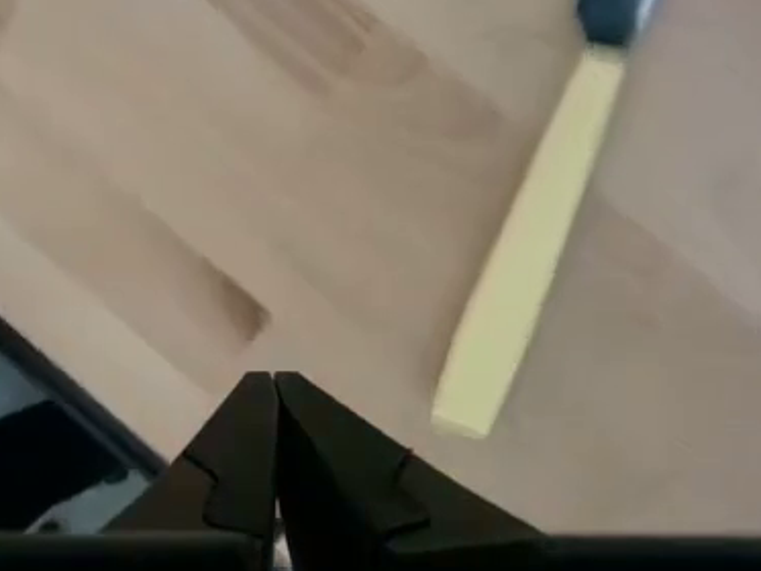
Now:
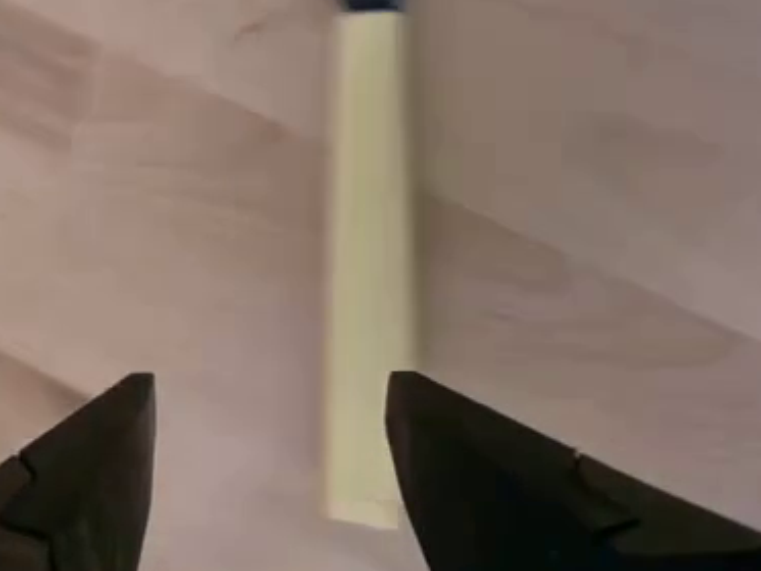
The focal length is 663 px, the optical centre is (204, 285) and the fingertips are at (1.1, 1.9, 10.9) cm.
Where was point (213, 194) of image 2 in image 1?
[429, 154]
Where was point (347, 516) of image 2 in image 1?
[455, 418]
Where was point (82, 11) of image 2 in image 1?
out of view
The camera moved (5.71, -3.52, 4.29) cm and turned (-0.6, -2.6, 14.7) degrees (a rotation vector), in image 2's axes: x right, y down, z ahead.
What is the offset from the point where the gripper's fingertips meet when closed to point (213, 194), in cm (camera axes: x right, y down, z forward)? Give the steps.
Match in image 1: (429, 154)
Lens distortion: small
Without the rotation = (429, 154) rotated by (0.6, 2.6, -14.7) degrees = (421, 87)
Parallax in x = 421 - 213 = 208 px
Pixels from centre = 421 - 204 = 217 px
Depth = (focal length * move right - pixels from centre * move ahead) / parallax = (663 * 5.71 - 217 * 4.29) / 208 = (3785.73 - 930.93) / 208 = 2854.8 / 208 = 13.7 cm
Right of the camera = (x - centre x) * depth / focal length = (213 - 204) * 13.7 / 663 = 0.2 cm
Down from the camera = (y - centre y) * depth / focal length = (194 - 285) * 13.7 / 663 = -1.9 cm
Offset = (right, down, depth) - fingertips = (0.2, -1.9, 13.7) - (1.1, 1.9, 10.9) = (-0.9, -3.8, 2.8) cm
Is that point where the fingertips would close? no
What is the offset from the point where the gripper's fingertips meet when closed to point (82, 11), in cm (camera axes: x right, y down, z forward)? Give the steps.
Match in image 1: out of view, so can't triangulate
Depth: about 12.5 cm
Right of the camera = (x - centre x) * depth / focal length = (82 - 204) * 12.5 / 663 = -2.3 cm
Down from the camera = (y - centre y) * depth / focal length = (11 - 285) * 12.5 / 663 = -5.2 cm
Offset = (right, down, depth) - fingertips = (-2.3, -5.2, 12.5) - (1.1, 1.9, 10.9) = (-3.4, -7.1, 1.6) cm
Is that point where the fingertips would close? no
